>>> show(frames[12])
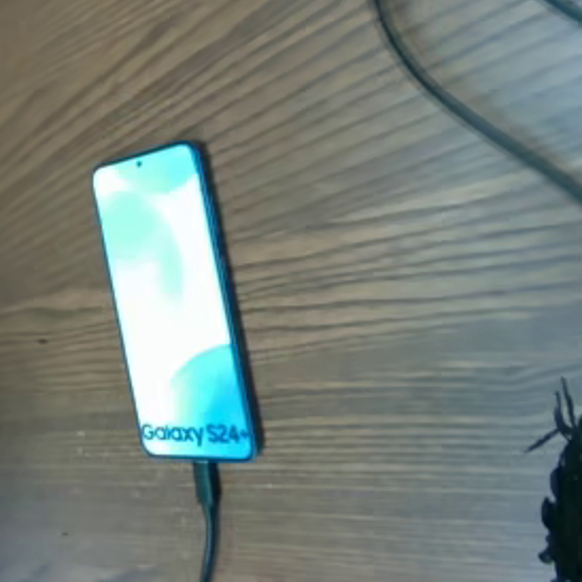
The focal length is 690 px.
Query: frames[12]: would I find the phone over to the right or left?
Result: left
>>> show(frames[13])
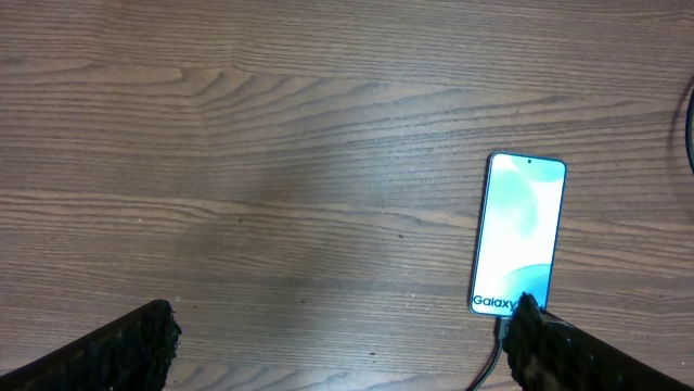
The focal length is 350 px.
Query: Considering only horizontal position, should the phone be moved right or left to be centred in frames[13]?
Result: left
